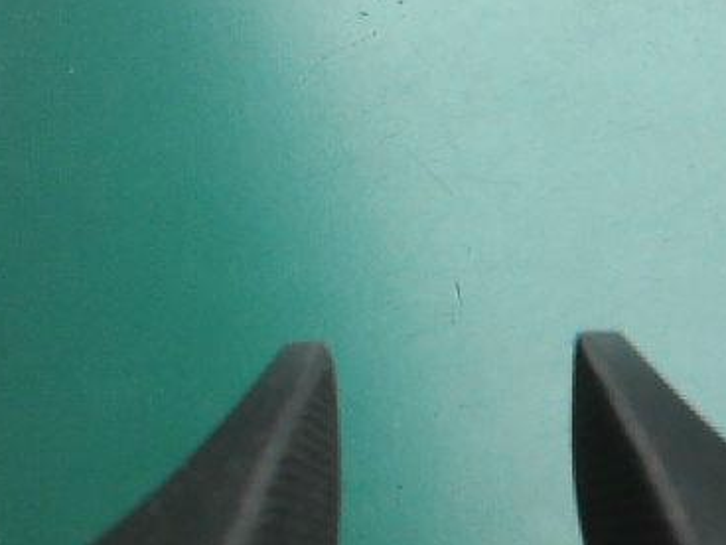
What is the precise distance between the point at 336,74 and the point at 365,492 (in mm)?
170

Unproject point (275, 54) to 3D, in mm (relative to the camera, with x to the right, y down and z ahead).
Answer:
(-37, -92, 409)

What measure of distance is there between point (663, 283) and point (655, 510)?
263mm

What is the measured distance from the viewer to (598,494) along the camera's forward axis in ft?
0.345

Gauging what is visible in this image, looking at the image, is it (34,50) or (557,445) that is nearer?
(557,445)

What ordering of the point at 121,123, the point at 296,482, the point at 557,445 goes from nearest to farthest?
the point at 296,482
the point at 557,445
the point at 121,123

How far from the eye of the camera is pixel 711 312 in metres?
0.324

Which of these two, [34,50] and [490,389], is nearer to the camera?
[490,389]

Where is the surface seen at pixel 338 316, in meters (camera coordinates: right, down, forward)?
(-0.008, 0.015, 0.349)

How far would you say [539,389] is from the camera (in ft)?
1.062

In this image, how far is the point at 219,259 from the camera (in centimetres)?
36.8

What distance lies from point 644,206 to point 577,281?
0.039m

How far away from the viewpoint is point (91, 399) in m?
0.351

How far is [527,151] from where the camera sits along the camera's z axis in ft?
1.200

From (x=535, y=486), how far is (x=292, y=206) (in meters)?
0.136

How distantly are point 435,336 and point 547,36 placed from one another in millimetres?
138

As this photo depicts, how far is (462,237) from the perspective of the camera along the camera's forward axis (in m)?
0.354

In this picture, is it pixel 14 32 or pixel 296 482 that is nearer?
pixel 296 482

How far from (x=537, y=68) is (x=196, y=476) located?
0.320m

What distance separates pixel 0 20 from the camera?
0.444 meters

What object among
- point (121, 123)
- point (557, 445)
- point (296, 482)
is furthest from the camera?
point (121, 123)

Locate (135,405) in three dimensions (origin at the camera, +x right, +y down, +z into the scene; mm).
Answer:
(-76, 44, 347)

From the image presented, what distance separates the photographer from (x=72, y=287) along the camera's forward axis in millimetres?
373
